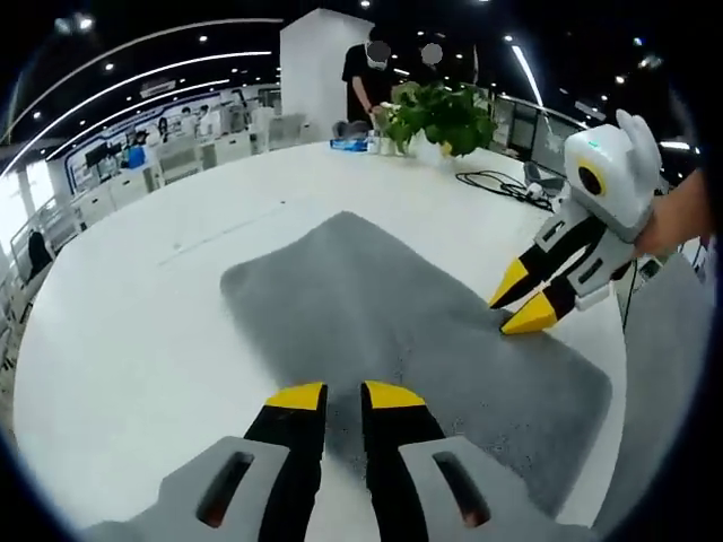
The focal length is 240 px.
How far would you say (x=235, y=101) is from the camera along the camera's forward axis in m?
4.147

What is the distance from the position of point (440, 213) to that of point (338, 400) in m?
0.339

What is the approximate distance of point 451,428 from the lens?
11.7cm

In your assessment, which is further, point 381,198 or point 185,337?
point 381,198

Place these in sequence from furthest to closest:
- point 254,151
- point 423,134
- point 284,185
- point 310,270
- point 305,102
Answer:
point 305,102, point 254,151, point 423,134, point 284,185, point 310,270

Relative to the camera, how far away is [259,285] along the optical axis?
0.733 feet

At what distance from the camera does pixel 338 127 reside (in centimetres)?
83.3

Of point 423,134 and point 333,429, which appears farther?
point 423,134

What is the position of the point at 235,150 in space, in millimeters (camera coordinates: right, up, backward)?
(-1236, 1304, -2057)

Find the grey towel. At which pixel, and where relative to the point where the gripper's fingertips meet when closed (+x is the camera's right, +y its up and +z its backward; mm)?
(395,328), offset (36, 8, -60)

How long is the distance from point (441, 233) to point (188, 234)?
0.401m

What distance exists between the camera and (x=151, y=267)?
0.845ft

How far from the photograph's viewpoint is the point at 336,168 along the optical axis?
1.938 ft

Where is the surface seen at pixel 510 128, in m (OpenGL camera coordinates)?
(4.337, 4.056, -4.621)

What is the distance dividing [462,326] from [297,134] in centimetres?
288.6

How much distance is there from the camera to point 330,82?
2322 millimetres

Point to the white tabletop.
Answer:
[124,328]

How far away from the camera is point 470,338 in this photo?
6.89 inches

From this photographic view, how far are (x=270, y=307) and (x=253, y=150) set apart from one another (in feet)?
8.860
